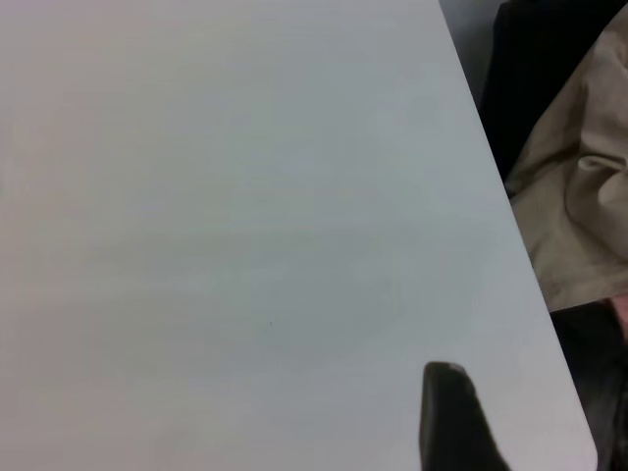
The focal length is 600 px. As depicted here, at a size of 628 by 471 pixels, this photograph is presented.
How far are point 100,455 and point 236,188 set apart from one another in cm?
26.4

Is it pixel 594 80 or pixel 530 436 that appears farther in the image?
pixel 594 80

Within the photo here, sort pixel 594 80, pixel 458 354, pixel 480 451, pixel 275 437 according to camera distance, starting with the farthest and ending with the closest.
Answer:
pixel 594 80, pixel 458 354, pixel 275 437, pixel 480 451

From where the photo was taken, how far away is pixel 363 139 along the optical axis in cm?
62.4

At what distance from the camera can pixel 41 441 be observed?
1.484 ft

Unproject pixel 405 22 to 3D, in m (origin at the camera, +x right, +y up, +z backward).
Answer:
(0.117, 0.263, -0.722)

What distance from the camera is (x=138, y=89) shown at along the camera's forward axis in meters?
0.644

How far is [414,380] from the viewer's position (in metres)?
0.492

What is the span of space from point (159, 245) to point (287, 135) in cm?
17.9

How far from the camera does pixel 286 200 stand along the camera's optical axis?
579 mm

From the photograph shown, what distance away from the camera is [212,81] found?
656 mm

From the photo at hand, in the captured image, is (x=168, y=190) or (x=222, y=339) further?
(x=168, y=190)

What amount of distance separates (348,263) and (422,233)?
7.9 cm

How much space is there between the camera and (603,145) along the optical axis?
2.416ft

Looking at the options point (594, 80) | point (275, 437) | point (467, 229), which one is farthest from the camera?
point (594, 80)

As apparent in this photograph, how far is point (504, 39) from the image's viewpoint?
99.8 centimetres

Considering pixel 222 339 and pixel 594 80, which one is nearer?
pixel 222 339

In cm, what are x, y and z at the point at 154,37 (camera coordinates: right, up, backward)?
(-17.6, 23.2, -68.6)

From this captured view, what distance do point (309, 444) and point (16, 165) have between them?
0.385m

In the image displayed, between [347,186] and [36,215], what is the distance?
0.293 metres

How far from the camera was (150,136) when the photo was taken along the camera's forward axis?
2.004 feet

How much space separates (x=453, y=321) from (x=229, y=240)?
214 mm

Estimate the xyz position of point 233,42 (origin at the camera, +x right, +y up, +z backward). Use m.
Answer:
(-0.087, 0.227, -0.689)
